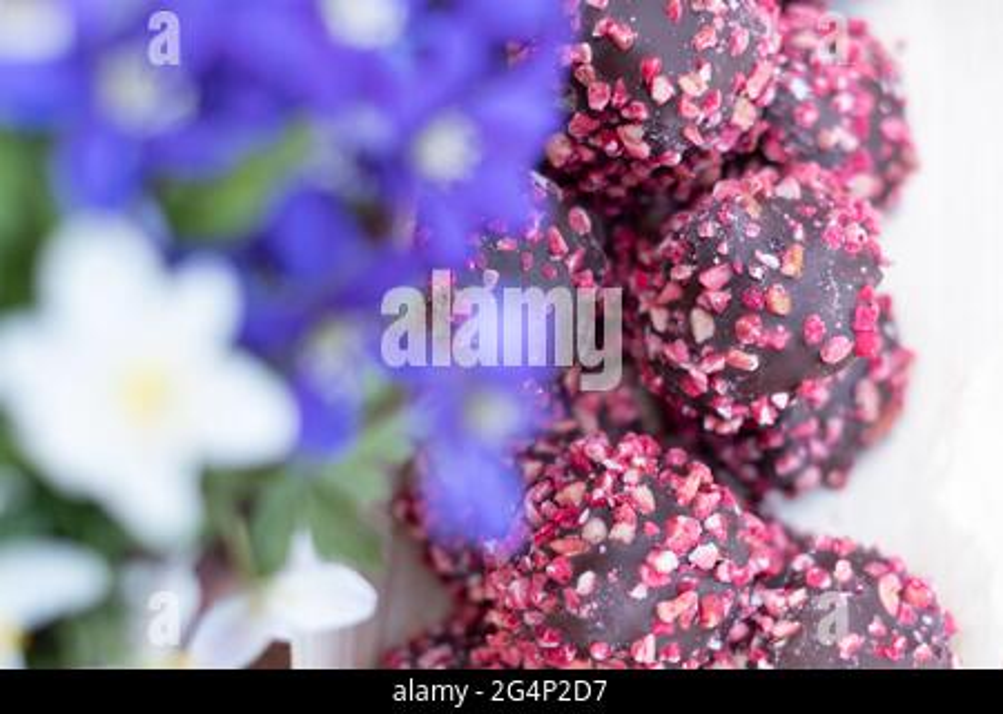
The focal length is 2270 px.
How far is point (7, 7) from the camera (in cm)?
20.1
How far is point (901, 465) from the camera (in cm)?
29.2
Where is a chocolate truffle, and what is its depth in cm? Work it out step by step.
Location: (622, 561)
Endpoints: (489, 637), (736, 503)
Size in the image = √((736 − 489)² + (637 − 503)²) = 281 px
Real size ≈ 3.2 cm
Distance = focal length × real size ÷ size in the image = 2270 × 3.2 ÷ 281 = 25.9 cm
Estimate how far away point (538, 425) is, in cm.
27.5
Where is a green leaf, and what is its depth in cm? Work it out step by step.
Location: (235, 193)
Endpoints: (174, 228), (308, 148)
Size in the image = √((308 − 174)² + (228 − 148)²) = 156 px
Real size ≈ 1.4 cm
Distance = focal length × real size ÷ size in the image = 2270 × 1.4 ÷ 156 = 20.4 cm
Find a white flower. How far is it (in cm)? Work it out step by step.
Location: (281, 612)
Endpoints: (190, 648), (364, 579)
Size in the image = √((364 − 190)² + (648 − 579)²) = 187 px
Real size ≈ 2.0 cm
Distance = focal length × real size ÷ size in the image = 2270 × 2.0 ÷ 187 = 24.3 cm
